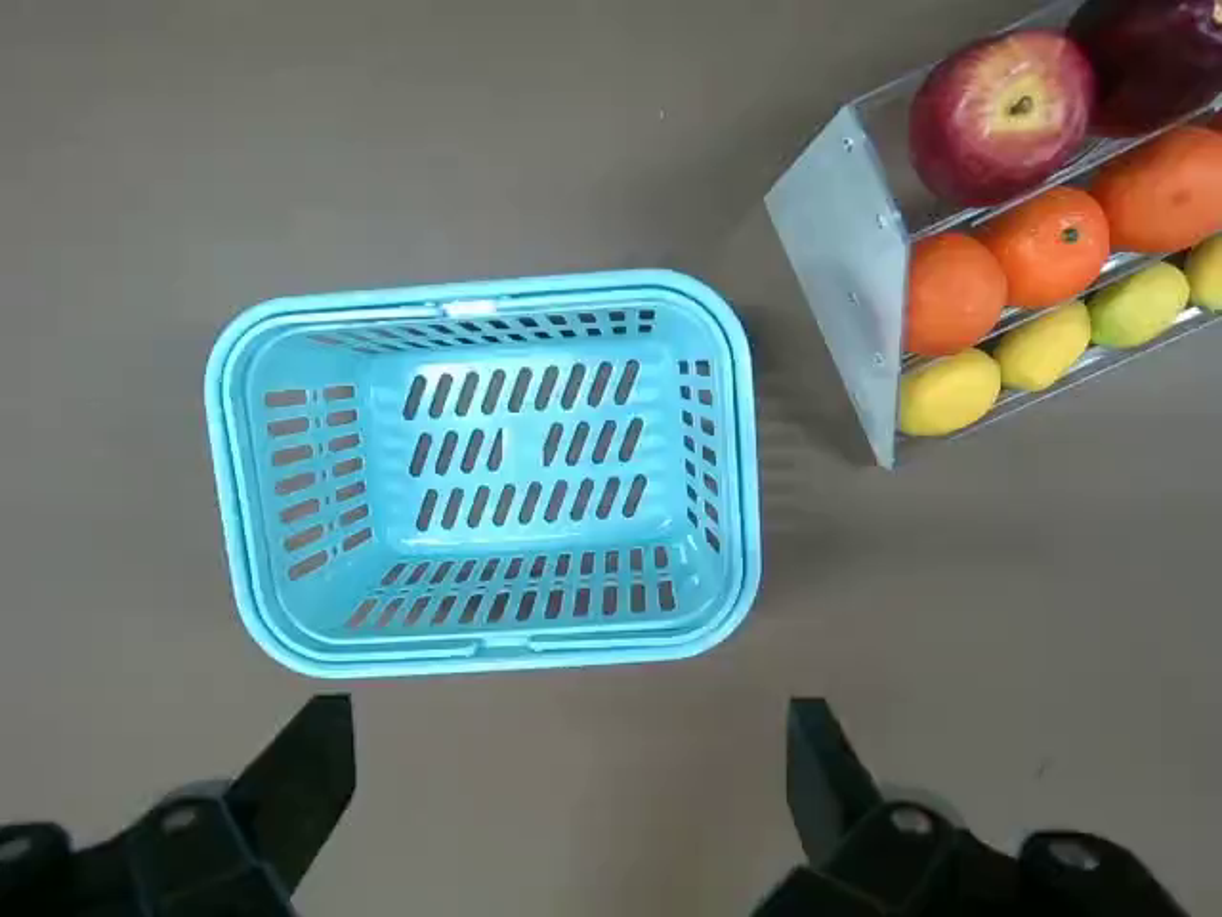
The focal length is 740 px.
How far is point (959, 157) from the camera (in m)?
0.346
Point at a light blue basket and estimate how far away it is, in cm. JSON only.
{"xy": [478, 297], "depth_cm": 42.5}
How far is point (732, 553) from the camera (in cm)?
44.7
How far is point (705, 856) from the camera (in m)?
0.665
